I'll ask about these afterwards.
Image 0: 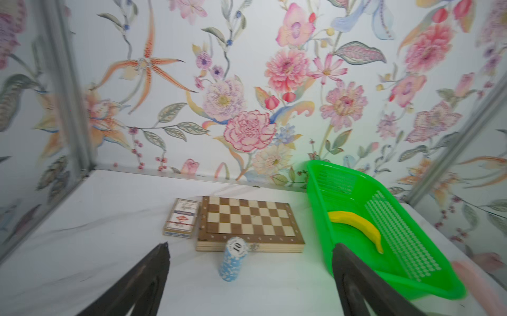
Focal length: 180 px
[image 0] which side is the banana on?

right

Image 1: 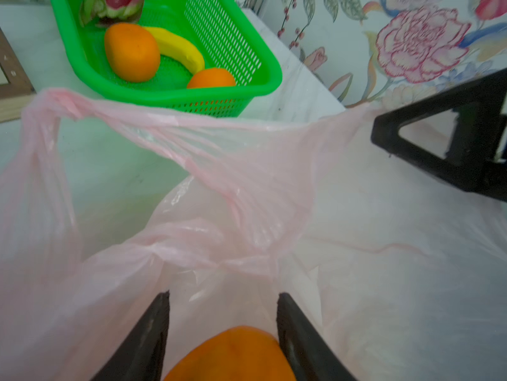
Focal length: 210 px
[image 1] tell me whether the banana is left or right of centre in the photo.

left

